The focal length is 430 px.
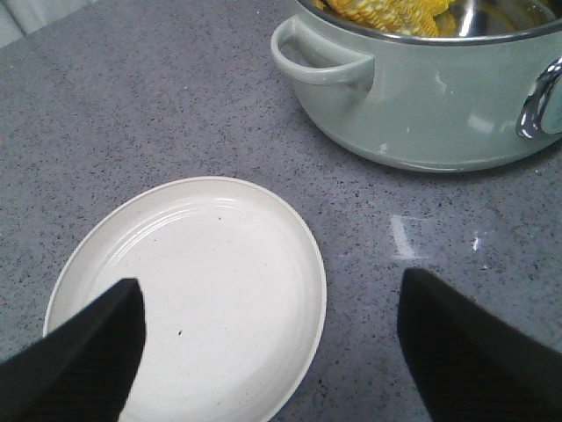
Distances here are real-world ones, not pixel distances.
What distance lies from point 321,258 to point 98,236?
0.567ft

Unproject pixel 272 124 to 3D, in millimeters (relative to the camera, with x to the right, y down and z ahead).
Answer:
(1, -64, 411)

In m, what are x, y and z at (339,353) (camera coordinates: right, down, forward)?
(0.044, 0.104, 0.283)

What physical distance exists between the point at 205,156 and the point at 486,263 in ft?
0.809

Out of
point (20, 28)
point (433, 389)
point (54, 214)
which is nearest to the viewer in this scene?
point (433, 389)

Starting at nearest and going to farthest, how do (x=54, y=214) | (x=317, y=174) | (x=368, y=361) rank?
(x=368, y=361) → (x=317, y=174) → (x=54, y=214)

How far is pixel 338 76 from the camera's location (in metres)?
0.258

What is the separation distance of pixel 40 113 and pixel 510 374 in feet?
1.693

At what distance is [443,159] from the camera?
303 mm

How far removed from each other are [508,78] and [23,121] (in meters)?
0.466

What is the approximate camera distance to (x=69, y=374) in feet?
0.242

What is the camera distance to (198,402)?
10.70 inches

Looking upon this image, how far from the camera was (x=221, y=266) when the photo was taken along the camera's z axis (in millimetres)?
325

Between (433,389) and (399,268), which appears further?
(399,268)

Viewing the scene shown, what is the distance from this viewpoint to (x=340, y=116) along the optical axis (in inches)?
12.55

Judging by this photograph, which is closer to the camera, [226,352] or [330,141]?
[226,352]

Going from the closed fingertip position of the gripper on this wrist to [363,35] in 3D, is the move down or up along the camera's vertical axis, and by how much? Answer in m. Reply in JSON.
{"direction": "up", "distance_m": 0.121}

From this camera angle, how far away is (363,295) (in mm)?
302

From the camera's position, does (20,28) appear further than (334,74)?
Yes

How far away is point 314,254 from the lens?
29.8 cm

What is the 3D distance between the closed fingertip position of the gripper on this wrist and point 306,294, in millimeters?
178

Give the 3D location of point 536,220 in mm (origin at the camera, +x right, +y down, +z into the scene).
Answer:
(188, 20, 312)

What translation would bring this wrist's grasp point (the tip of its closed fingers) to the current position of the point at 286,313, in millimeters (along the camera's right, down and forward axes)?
(10, 52, 174)

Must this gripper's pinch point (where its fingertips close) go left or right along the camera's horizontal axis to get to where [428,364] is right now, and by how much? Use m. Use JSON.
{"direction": "right", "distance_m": 0.035}

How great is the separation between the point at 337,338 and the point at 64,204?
270 mm

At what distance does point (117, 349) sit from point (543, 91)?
265 mm

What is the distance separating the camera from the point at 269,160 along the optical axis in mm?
387
